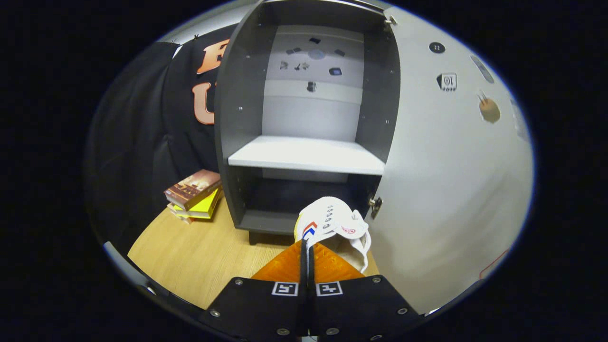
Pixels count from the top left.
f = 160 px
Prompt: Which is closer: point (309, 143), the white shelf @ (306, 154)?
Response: The white shelf @ (306, 154)

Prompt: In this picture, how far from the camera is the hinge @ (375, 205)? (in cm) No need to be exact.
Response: 40 centimeters

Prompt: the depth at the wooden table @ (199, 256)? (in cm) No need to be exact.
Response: 34 centimeters

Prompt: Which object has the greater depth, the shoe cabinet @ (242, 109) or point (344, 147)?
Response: Point (344, 147)

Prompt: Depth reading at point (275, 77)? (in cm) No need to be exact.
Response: 43 centimeters

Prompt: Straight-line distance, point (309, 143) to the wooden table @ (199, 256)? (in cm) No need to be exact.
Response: 55 centimeters

